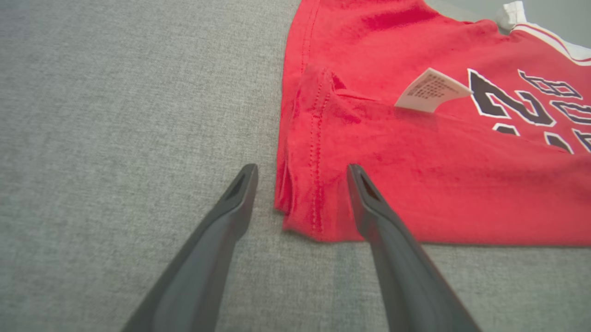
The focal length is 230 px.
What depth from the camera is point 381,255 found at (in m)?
0.071

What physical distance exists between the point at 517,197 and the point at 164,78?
21.5 centimetres

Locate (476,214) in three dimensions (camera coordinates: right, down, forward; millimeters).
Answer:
(96, 32, 118)

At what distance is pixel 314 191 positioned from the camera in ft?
0.348

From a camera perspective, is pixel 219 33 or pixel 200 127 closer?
pixel 200 127

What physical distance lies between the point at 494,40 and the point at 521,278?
23.3 centimetres

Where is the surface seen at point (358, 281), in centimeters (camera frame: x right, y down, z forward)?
(2.8, 5.7, 10.0)

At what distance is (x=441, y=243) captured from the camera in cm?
11.4

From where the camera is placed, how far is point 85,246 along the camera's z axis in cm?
8.5

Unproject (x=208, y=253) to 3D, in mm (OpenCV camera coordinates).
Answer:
(-26, 29, 65)

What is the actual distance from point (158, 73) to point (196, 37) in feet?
0.137

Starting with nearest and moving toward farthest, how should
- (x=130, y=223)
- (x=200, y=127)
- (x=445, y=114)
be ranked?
(x=130, y=223)
(x=200, y=127)
(x=445, y=114)

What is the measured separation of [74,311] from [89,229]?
30 mm

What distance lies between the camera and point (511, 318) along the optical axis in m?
0.105

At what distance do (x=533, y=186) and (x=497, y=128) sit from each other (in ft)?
0.151

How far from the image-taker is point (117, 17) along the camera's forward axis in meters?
0.151

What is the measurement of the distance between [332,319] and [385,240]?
50 mm

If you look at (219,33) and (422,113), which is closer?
(422,113)

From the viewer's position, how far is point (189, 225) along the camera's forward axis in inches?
3.75

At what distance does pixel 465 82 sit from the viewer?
6.77 inches

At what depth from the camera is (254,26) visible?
17.0cm

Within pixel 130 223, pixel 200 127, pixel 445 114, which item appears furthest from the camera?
pixel 445 114

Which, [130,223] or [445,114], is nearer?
[130,223]
